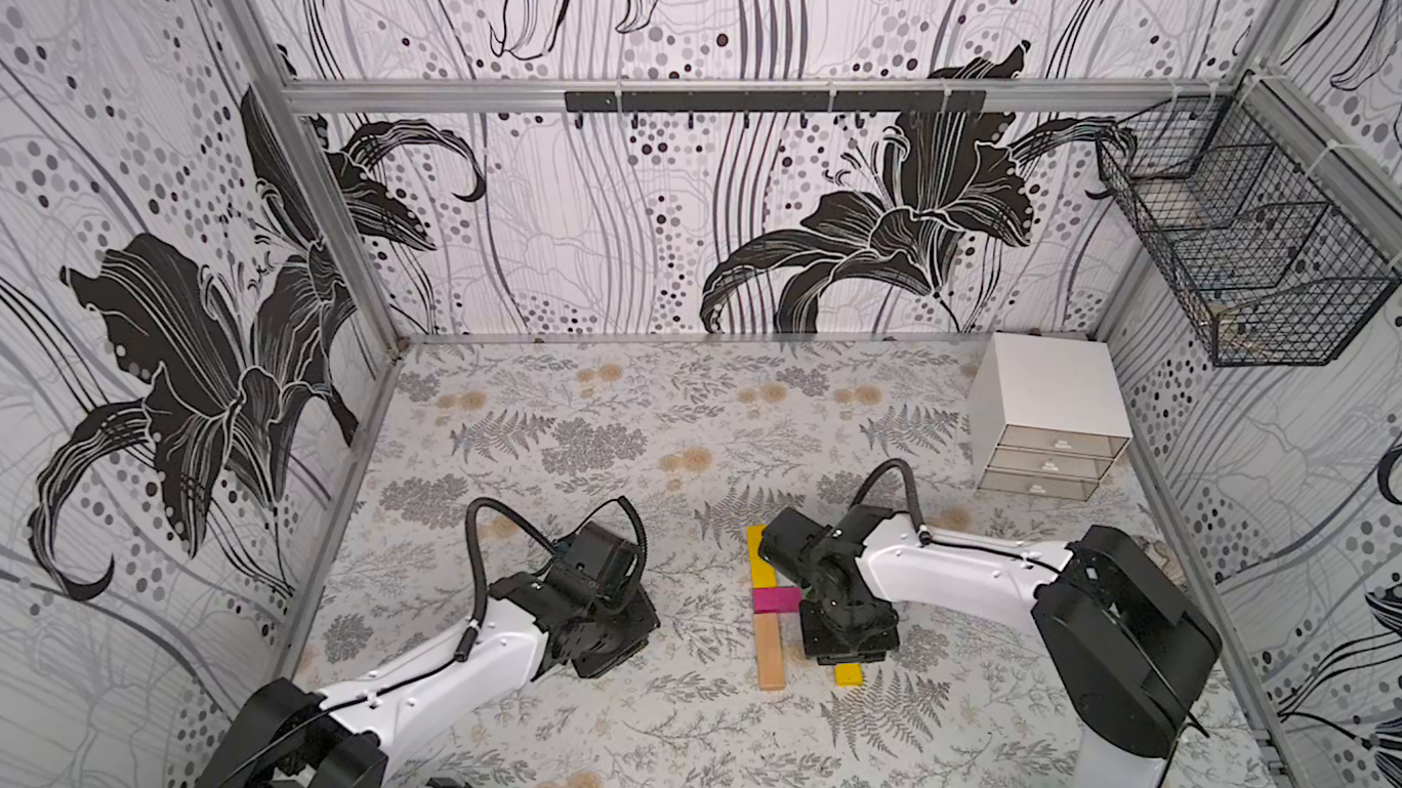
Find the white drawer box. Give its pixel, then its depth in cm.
(1052, 427), 92.2 cm
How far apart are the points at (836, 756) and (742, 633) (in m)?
0.173
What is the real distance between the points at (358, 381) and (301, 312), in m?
0.194
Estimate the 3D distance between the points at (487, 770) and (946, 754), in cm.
50.6
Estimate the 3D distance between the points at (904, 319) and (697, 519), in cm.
50.8
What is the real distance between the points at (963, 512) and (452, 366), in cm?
81.1
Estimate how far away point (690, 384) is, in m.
1.177
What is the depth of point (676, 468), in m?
1.075
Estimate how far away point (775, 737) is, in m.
0.839
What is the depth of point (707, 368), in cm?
120.5
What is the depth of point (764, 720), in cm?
85.5
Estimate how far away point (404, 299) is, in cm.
121.3
